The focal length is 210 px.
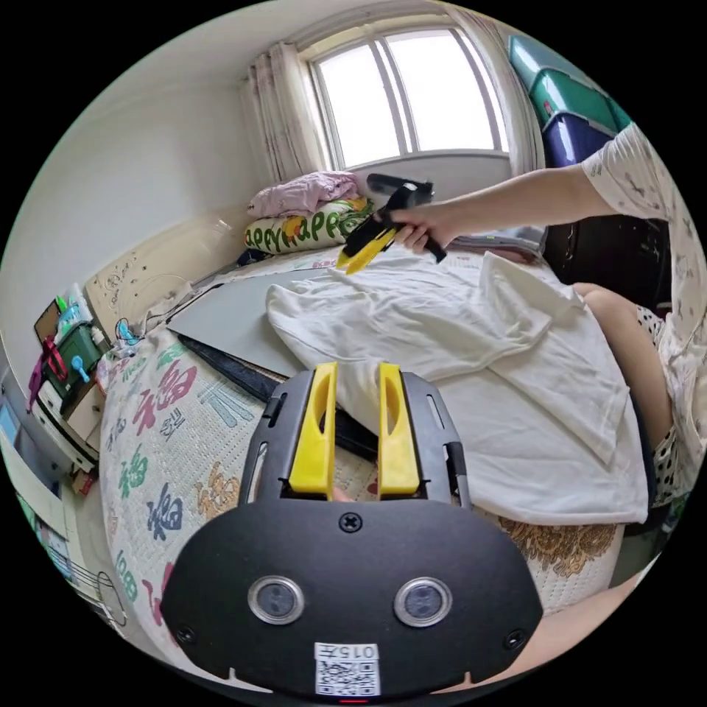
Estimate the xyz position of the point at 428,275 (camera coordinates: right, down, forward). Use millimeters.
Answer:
(174, -203, 450)

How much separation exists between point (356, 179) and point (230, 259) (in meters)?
1.346

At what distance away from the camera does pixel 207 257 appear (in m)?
1.457

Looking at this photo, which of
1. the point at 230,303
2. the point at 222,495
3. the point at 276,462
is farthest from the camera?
the point at 230,303

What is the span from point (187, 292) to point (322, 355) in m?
1.526

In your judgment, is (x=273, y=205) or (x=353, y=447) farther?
(x=273, y=205)

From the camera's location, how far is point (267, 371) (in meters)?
0.324

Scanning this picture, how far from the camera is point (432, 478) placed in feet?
0.200

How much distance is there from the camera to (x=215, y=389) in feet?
1.084

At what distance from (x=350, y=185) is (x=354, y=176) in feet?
0.402

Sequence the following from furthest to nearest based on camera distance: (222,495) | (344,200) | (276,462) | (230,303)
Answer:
(344,200) → (230,303) → (222,495) → (276,462)

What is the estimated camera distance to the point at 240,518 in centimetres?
4.3

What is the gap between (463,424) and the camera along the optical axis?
18.3 cm

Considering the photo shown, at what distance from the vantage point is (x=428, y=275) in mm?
445

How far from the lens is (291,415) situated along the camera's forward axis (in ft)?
0.276

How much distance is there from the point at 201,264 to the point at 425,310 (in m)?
2.012

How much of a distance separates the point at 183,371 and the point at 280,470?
537 mm

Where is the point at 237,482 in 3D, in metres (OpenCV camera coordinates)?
(-0.137, 0.141, 0.193)

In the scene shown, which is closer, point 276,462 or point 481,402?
point 276,462

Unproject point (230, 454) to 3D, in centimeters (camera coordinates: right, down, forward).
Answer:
(-16.0, 12.0, 22.2)

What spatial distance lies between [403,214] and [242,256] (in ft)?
6.011

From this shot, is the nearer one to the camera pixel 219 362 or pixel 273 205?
pixel 219 362

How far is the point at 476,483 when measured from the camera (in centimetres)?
14.0
